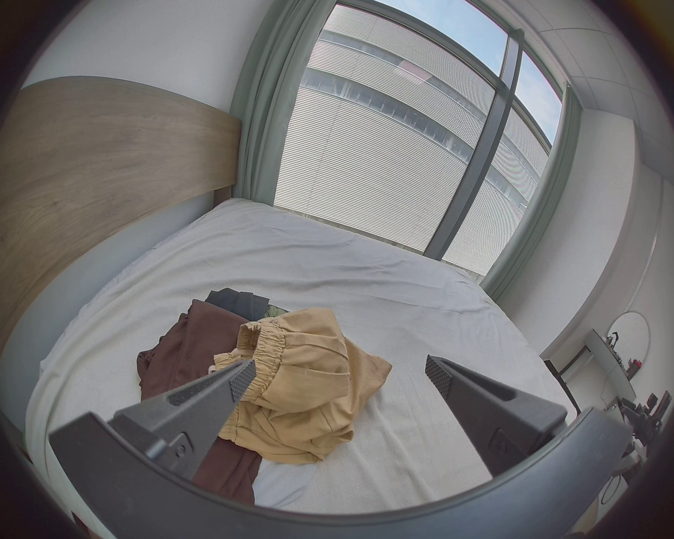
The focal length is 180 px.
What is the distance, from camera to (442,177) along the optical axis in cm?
119.0

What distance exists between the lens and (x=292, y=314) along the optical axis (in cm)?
26.6

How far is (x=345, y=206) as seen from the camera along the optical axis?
1258 mm

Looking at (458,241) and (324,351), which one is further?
(458,241)

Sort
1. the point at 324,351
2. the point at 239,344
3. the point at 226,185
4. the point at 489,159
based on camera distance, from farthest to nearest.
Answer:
the point at 489,159 > the point at 226,185 > the point at 239,344 > the point at 324,351

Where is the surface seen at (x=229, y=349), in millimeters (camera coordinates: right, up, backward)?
(-179, -132, -261)

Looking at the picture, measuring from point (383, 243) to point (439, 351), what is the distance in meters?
0.859

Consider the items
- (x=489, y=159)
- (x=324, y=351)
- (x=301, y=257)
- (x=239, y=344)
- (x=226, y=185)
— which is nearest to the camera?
(x=324, y=351)

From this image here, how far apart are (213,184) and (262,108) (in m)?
0.502

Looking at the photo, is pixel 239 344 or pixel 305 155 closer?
pixel 239 344

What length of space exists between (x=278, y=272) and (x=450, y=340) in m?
0.639

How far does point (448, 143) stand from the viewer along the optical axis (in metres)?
1.049

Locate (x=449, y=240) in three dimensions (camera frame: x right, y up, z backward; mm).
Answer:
(930, 241, -1335)

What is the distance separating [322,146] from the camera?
103.4cm

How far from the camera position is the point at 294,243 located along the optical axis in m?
0.750

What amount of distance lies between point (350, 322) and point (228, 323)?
1.011 ft

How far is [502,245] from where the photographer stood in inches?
54.95

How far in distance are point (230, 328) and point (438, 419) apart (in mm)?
483

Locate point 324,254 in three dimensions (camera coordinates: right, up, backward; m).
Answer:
(-0.052, 0.068, -0.769)

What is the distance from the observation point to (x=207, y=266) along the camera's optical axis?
0.451 meters

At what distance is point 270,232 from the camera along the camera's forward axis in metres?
0.764

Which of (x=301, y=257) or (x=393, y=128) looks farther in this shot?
(x=393, y=128)

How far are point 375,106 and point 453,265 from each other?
4.692 feet
